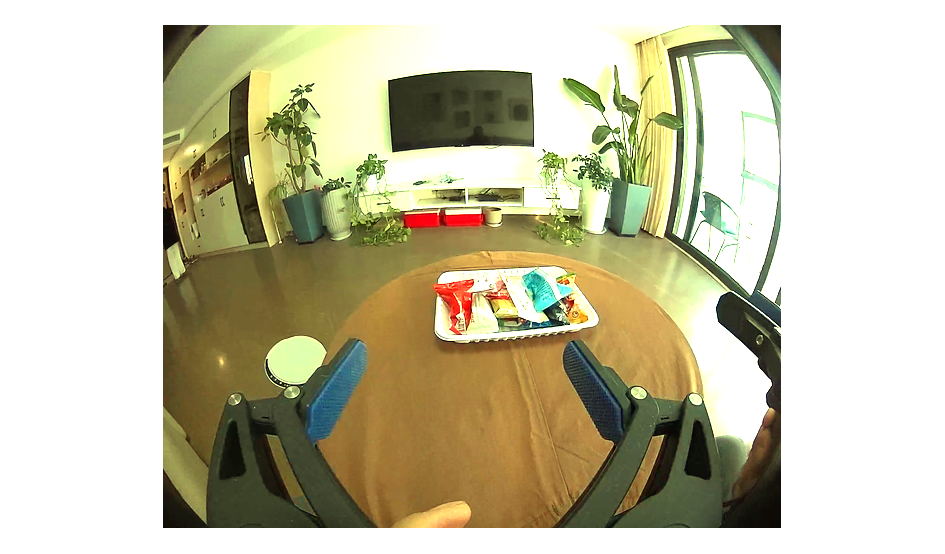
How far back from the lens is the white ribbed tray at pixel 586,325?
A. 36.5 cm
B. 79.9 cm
A. 36.5 cm
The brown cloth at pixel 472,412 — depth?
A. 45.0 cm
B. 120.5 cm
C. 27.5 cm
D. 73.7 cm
C. 27.5 cm
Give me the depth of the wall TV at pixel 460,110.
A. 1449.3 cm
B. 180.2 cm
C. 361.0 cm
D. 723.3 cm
B. 180.2 cm
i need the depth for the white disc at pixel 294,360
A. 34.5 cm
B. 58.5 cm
B. 58.5 cm
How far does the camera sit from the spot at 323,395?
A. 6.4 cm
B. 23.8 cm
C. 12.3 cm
A. 6.4 cm
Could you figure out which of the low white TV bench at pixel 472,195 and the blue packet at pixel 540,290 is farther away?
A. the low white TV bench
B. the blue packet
A. the low white TV bench
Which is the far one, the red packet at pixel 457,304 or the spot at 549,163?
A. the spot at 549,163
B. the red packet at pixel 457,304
A. the spot at 549,163
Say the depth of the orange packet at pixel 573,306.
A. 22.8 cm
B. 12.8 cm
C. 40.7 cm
C. 40.7 cm
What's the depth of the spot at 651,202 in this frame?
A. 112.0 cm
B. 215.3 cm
B. 215.3 cm
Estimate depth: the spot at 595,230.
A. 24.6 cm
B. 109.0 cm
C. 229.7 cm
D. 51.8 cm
C. 229.7 cm
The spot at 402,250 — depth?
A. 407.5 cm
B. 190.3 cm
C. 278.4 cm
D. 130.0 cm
B. 190.3 cm
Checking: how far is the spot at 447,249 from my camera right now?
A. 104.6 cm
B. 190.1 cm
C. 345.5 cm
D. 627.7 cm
B. 190.1 cm
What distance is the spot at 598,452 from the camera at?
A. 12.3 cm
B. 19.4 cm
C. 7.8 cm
B. 19.4 cm
